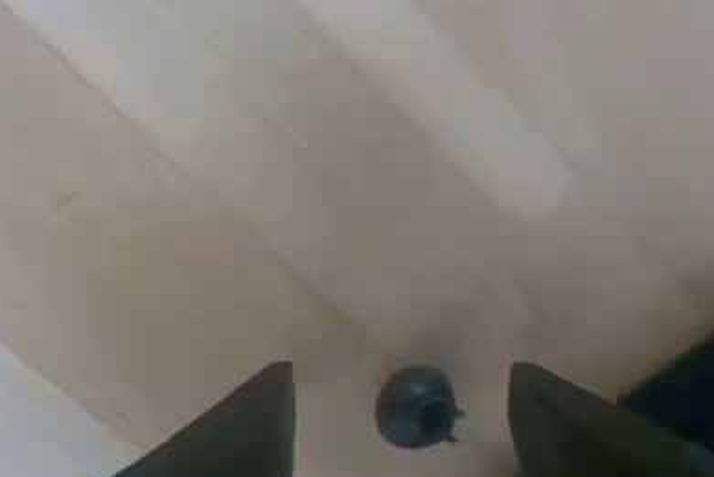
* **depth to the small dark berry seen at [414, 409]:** 10.4 centimetres
